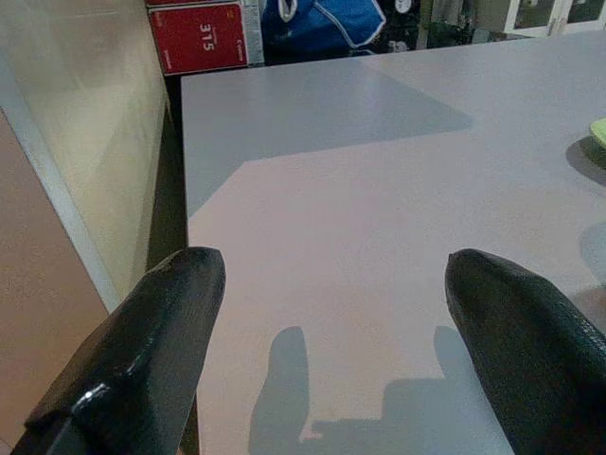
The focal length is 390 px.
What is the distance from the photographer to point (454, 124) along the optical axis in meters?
0.409

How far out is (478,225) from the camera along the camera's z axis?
0.259 metres

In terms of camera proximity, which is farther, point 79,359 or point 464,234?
point 464,234

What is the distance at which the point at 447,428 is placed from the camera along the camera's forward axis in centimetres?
15.2

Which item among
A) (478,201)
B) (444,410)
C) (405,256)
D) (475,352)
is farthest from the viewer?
(478,201)

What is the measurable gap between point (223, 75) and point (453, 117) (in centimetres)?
40.3

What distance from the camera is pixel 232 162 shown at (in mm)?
366

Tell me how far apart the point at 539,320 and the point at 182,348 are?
0.065 meters

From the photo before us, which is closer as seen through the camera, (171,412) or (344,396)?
(171,412)

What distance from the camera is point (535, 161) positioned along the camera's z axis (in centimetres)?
32.8

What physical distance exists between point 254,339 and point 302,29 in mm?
740

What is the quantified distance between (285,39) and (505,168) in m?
0.605

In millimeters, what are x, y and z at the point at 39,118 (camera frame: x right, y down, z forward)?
(-121, -50, 172)

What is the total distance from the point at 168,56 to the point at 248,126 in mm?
361

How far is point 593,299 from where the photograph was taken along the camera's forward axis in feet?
0.664

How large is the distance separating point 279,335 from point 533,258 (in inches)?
6.17

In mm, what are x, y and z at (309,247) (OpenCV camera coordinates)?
(0, 12, 251)

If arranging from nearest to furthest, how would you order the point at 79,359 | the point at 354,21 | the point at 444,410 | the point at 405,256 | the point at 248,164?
the point at 79,359
the point at 444,410
the point at 405,256
the point at 248,164
the point at 354,21

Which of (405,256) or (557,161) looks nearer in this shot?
(405,256)

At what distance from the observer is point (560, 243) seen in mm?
239

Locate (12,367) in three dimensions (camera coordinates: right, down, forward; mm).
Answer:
(-161, 75, 209)

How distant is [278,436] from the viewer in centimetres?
15.5

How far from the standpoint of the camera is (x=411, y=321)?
196 mm
